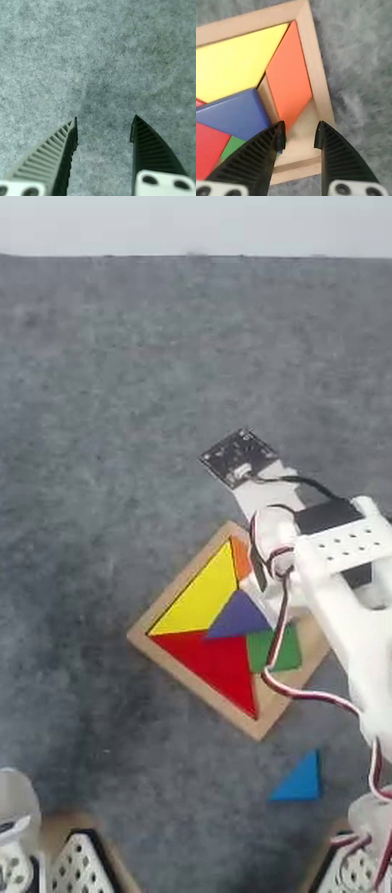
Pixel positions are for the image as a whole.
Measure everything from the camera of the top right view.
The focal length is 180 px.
So how far away from us is the blue triangle located at [233, 116] in this picture? I need it in m. Answer in JSON. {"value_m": 0.125}
how far away is the pale wooden tray located at [318, 69] from the camera in this shot
I need it in m. Answer in JSON. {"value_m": 0.122}
Can you tell how far the surface at [280, 111] is from the camera? I need it in m. Answer in JSON. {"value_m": 0.132}
Based on this photo, what's the distance between the surface at [282, 79] and the blue triangle located at [233, 116]? I need it in m. Answer in JSON. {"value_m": 0.042}
Given the surface at [253, 144] and the surface at [390, 50], return the one closer to the camera. Answer in JSON. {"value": "surface at [253, 144]"}
Along the viewing direction, how far away is the surface at [233, 8]? I need it in m. Answer in JSON. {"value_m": 0.116}
Check: the surface at [280, 36] nearer than 0.061 metres to camera? Answer in JSON. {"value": false}
